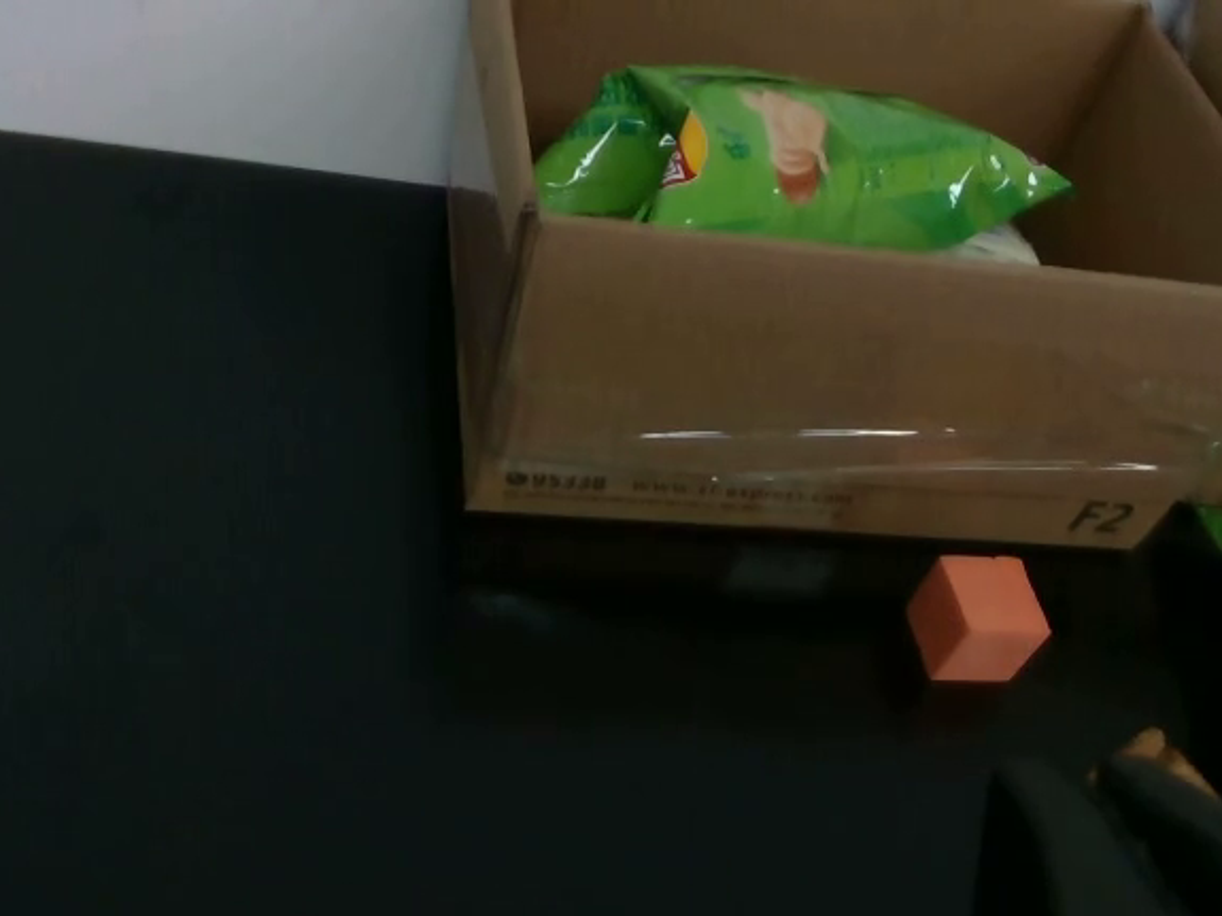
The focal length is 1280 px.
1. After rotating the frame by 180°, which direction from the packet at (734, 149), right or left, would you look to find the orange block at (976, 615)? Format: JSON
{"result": "left"}
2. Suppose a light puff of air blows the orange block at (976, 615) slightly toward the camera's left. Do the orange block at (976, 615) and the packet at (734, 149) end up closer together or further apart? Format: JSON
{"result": "closer together"}
